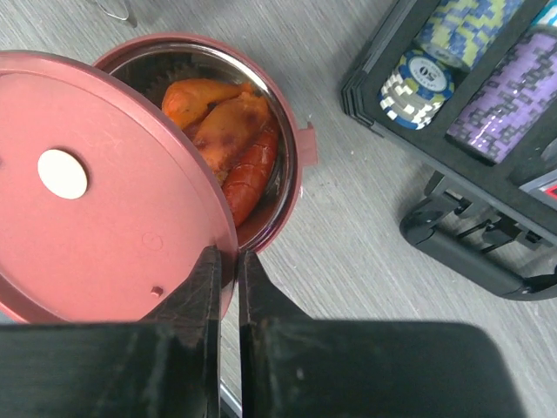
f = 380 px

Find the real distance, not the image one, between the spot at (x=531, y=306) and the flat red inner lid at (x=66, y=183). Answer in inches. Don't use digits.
Fifteen inches

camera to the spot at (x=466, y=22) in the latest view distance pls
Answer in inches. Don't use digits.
Nine inches

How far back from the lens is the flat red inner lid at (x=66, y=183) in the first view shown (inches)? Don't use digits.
Five inches

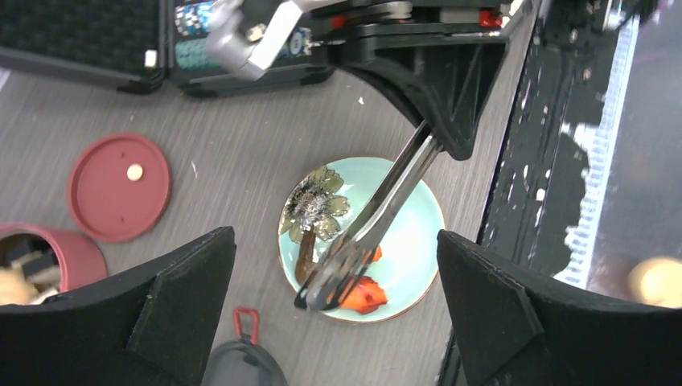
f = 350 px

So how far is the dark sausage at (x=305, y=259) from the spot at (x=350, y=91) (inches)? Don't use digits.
Nine inches

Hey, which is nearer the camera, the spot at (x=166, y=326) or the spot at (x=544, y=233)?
The spot at (x=166, y=326)

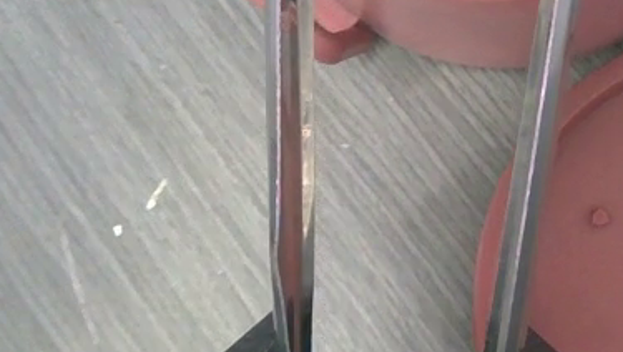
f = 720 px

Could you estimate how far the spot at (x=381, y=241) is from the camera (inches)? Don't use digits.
Eight inches

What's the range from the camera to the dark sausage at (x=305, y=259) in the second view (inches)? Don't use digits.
Sixteen inches

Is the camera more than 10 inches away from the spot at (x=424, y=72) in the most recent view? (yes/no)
No

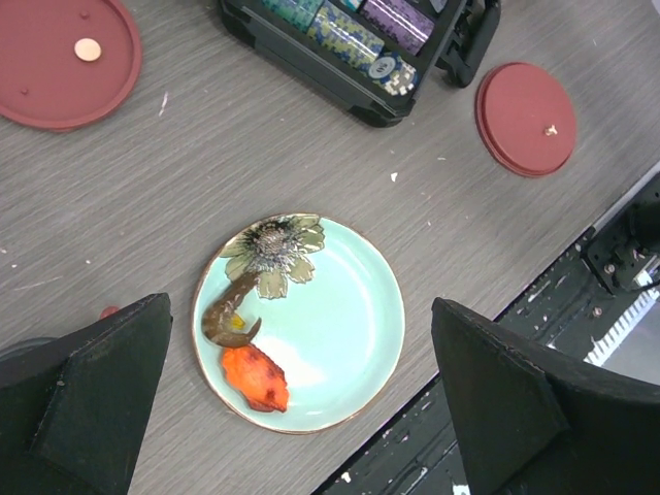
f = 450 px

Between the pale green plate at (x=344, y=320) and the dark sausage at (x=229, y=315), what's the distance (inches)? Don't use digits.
Four inches

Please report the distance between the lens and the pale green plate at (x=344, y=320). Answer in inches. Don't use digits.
Seventeen inches

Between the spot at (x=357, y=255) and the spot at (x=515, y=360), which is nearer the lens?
The spot at (x=515, y=360)

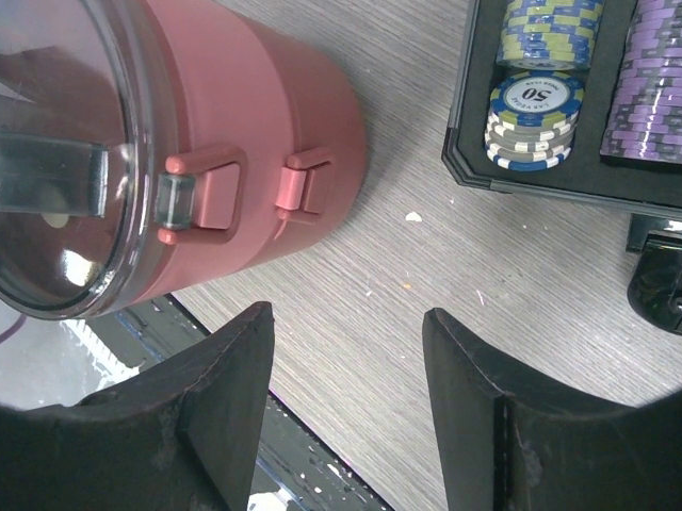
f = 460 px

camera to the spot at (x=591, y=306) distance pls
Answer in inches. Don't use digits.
Ten inches

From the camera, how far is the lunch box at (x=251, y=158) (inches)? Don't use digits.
Seven inches

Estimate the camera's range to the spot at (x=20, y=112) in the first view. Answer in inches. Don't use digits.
Five inches

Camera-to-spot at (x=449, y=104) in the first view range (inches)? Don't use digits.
Ten inches

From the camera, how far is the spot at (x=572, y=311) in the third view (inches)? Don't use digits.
Seven inches

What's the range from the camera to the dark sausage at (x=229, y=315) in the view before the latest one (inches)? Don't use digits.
Fifteen inches

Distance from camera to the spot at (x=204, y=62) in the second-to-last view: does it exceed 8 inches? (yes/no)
Yes

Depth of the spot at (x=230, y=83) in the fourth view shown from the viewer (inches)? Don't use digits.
Seventeen inches

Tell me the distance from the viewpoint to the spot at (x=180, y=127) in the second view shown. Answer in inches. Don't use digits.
Nineteen inches

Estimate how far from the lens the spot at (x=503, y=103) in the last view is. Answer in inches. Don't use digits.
Eight inches

